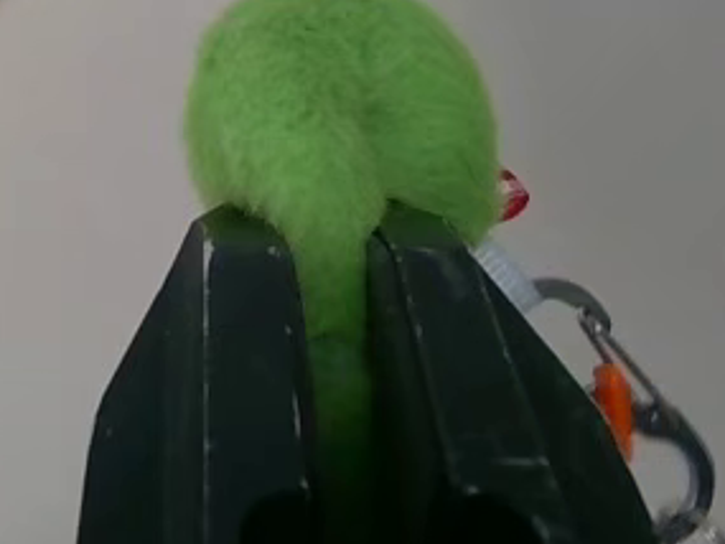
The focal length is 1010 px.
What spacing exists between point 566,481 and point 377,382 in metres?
0.017

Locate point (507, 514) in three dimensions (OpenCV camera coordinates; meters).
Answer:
(0.009, 0.015, 0.066)

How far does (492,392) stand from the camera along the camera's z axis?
0.235 feet

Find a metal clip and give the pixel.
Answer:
[642,420]

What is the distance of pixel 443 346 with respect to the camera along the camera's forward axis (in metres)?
0.074

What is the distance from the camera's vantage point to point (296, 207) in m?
0.089

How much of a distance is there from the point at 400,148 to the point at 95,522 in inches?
1.88

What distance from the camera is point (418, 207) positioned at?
0.321 ft

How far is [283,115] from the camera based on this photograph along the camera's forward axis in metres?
0.092

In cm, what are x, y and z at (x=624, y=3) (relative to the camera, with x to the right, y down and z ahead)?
(5.1, -5.3, 19.9)

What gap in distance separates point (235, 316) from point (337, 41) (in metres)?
0.036

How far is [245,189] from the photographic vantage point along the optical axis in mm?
91

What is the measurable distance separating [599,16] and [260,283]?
0.473 feet

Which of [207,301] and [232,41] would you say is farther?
[232,41]

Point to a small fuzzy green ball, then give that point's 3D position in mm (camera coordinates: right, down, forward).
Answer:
[337, 100], at (-2, -16, 95)

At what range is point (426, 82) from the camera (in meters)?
0.100

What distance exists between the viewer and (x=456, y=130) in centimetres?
10.1
